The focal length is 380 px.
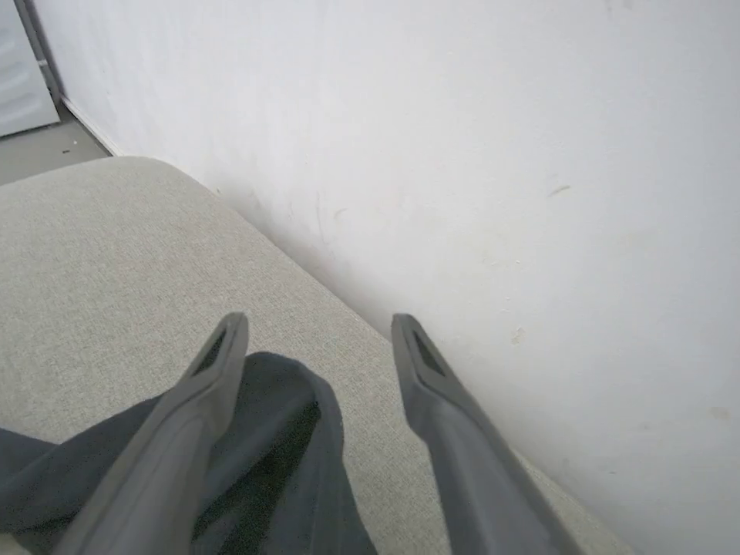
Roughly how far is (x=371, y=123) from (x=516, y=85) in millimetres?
121

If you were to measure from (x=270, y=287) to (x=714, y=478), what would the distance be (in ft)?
1.125

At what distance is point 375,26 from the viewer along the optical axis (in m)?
0.277

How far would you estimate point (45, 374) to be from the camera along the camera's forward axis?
221 millimetres

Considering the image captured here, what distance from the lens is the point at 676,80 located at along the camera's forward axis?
18.8 centimetres

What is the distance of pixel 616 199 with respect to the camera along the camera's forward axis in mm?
229

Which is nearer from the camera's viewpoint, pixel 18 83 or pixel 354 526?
pixel 354 526

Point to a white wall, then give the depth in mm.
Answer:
(523, 154), 251 mm

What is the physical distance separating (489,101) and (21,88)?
1.487 meters

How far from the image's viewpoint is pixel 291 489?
19.6 cm

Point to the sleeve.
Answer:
(277, 432)

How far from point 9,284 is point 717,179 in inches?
18.45

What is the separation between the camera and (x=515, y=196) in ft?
0.880

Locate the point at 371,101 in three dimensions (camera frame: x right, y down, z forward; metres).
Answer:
(0.001, -0.142, 0.309)

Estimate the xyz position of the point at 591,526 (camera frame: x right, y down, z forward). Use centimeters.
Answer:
(15.0, 17.0, 27.2)

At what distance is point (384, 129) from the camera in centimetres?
31.4

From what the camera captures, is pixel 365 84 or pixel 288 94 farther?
pixel 288 94

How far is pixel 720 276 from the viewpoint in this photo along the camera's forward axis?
213mm

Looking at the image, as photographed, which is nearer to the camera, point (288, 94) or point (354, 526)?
point (354, 526)
